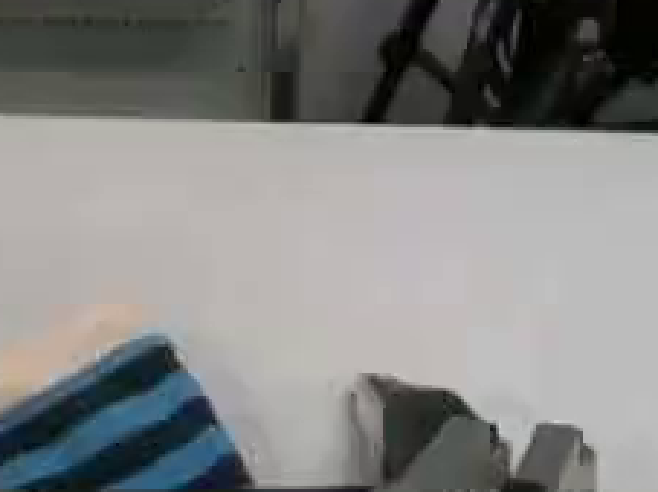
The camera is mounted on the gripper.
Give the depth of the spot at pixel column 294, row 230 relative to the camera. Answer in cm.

28.7

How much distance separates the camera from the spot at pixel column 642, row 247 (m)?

0.290

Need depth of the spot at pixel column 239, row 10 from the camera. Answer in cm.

110.3

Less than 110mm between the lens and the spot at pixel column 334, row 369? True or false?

false

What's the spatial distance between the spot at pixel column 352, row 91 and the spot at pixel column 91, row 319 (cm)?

107.1

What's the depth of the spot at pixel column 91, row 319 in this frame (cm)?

24.5

